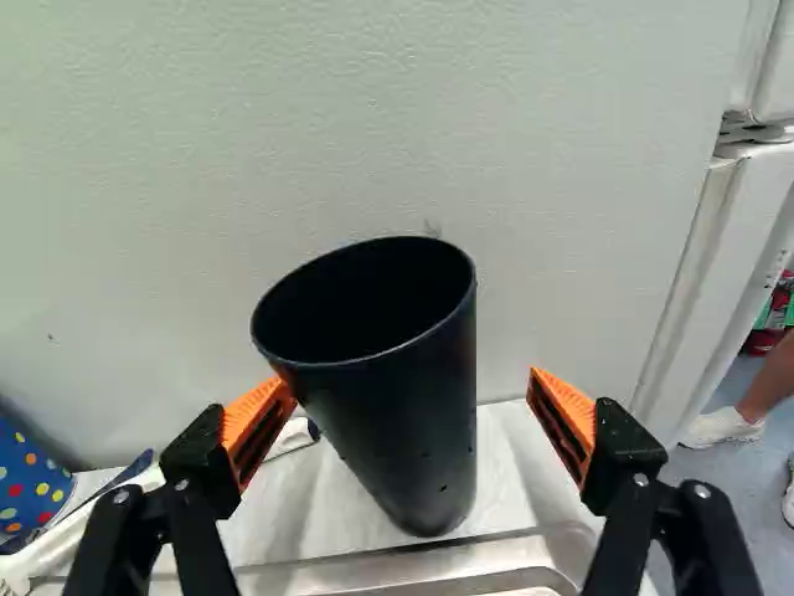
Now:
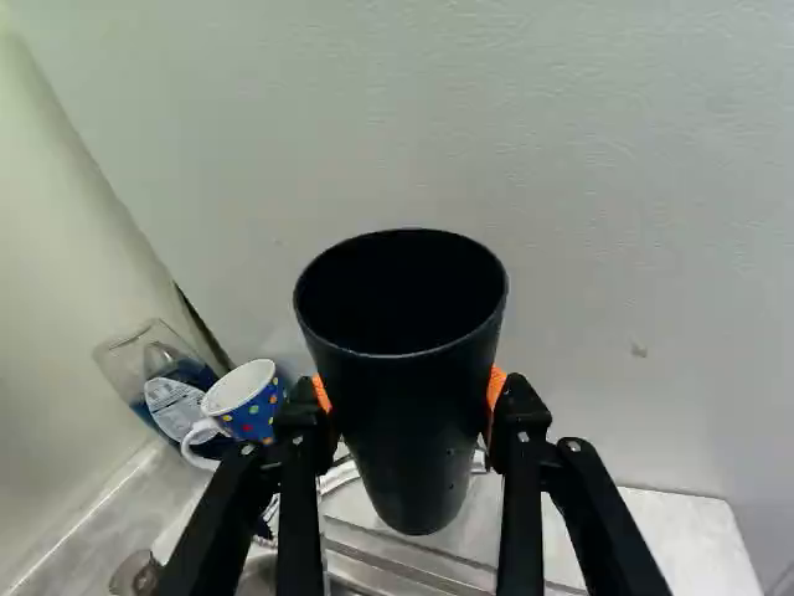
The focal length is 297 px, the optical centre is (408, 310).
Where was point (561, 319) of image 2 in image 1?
[336, 199]
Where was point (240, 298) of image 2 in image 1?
out of view
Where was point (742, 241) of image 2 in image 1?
[507, 45]
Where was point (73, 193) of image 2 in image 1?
out of view
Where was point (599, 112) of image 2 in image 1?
out of view
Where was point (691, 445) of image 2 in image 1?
[509, 341]
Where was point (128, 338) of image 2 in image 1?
out of view
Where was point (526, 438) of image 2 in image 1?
on the gripper
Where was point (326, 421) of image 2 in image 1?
on the gripper
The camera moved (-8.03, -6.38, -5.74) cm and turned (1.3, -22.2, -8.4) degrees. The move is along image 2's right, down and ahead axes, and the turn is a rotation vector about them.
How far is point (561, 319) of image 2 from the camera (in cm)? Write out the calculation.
Match in image 1: (336, 199)
Lens distortion: small
Without the rotation = (336, 199) rotated by (-1.3, 22.2, 8.4) degrees = (469, 207)
Disparity in y = 207 - 319 = -112 px
Pixels from centre = 207 - 310 = -103 px
Depth = (focal length · move down - pixels from centre · move ahead) / disparity = (297 · (-6.38) - (-103) · (-5.74)) / (-112) = (-1894.86 - 591.22) / (-112) = -2486.08 / (-112) = 22.2 cm
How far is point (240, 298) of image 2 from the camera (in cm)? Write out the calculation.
Match in image 1: out of view, so can't triangulate
Estimated depth ≈ 34.8 cm
